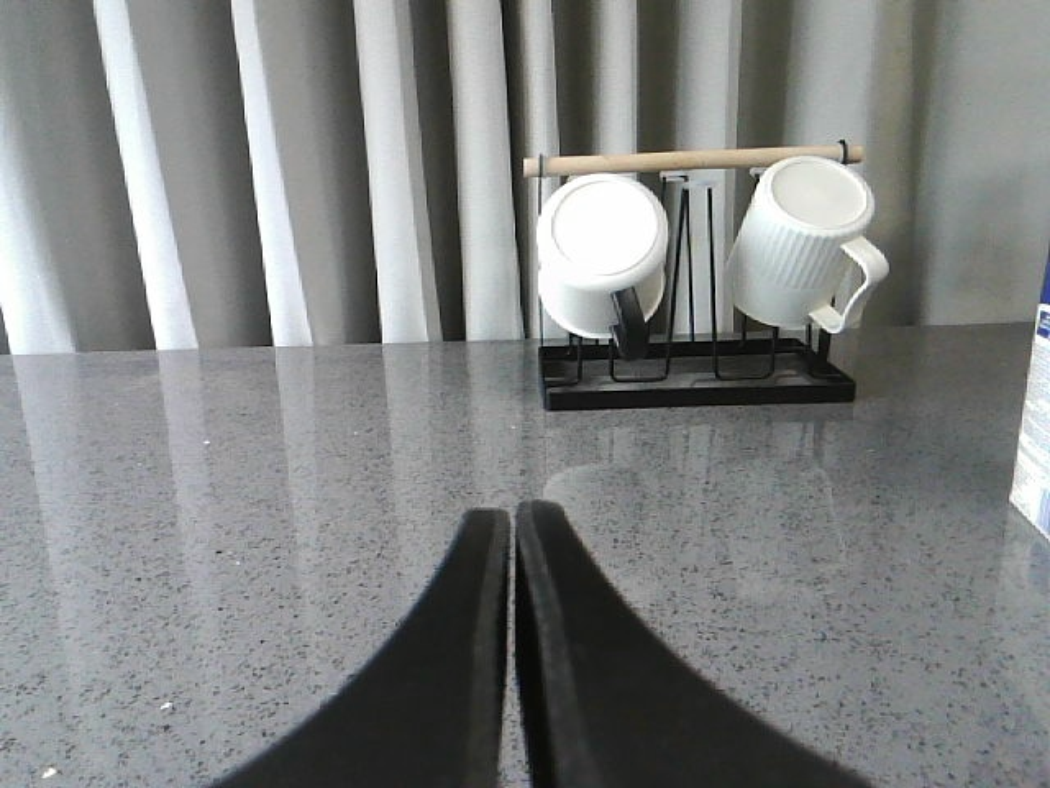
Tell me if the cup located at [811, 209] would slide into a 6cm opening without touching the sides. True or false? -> false
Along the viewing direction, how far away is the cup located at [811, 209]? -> 53.2cm
